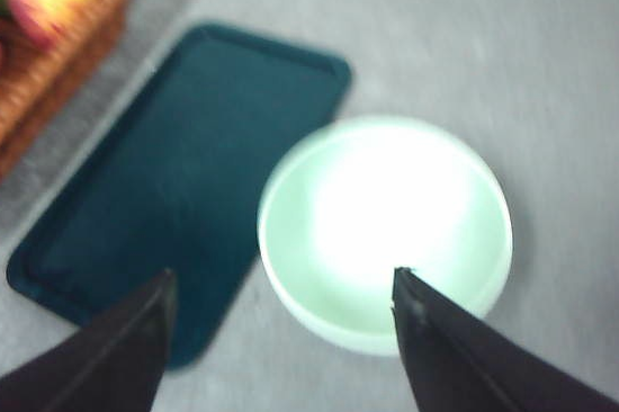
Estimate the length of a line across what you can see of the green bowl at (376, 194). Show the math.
True size ~ 14.7 cm
Edge pixels: (271, 280), (497, 181)
Size in pixels = sqrt((497 - 271)**2 + (280 - 181)**2) = 247 px
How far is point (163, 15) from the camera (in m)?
0.47
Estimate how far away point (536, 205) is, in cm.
33.1
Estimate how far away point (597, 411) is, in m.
0.07
